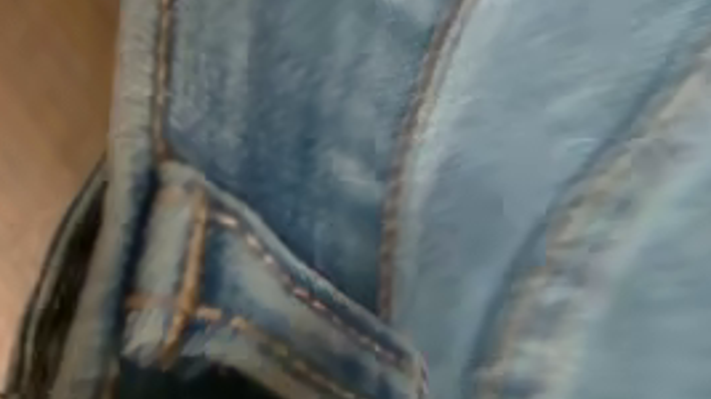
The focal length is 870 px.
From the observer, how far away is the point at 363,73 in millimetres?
117

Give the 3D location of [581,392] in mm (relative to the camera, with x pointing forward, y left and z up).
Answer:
(137, -35, -31)

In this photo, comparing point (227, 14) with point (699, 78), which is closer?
point (227, 14)

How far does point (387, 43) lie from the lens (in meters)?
0.12

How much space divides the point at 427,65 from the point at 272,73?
0.02 meters

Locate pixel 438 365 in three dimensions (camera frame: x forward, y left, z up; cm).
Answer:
(12.9, -1.2, -2.5)

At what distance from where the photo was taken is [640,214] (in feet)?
0.44

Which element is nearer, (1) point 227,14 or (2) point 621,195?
(1) point 227,14

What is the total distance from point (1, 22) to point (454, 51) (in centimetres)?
6.0

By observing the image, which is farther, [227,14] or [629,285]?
[629,285]

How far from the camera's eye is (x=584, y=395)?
0.14 meters

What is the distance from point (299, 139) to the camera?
0.12m

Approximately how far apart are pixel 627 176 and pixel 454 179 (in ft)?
0.09

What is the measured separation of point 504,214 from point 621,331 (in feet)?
0.09

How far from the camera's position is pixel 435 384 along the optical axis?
0.13 metres

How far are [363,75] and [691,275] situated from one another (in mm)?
62

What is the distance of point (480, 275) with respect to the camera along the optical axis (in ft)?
0.42

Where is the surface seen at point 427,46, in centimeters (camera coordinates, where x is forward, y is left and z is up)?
(12.0, -0.9, 2.0)

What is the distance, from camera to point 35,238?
11.7cm

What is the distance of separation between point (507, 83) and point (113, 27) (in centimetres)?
5.4

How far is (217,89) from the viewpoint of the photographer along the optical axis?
109mm
